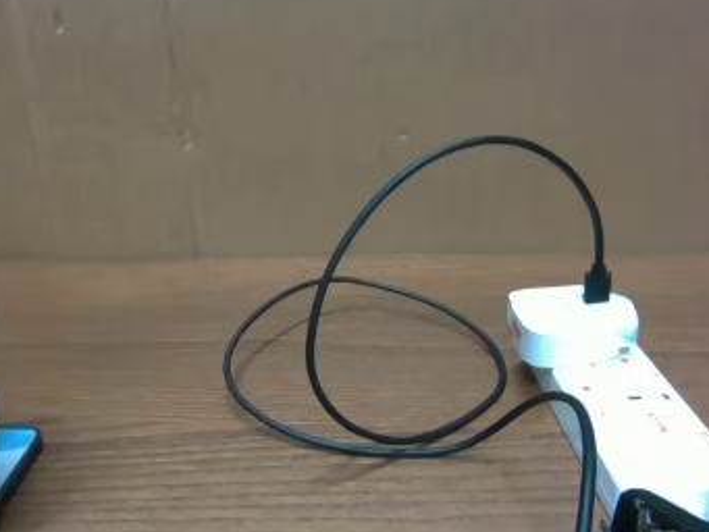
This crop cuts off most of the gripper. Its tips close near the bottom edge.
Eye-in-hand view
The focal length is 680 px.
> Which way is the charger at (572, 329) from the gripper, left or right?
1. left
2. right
2
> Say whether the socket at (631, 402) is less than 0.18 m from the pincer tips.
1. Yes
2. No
2
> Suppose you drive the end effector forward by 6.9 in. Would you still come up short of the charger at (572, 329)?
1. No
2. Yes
2
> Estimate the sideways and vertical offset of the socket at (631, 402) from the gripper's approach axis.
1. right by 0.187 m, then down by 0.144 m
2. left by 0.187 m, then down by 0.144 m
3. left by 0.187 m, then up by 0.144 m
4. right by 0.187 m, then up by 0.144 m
1
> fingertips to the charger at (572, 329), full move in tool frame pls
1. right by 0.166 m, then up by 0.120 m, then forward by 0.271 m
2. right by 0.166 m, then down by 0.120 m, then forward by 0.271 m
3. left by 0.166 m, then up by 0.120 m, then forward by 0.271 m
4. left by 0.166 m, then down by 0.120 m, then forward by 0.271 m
2
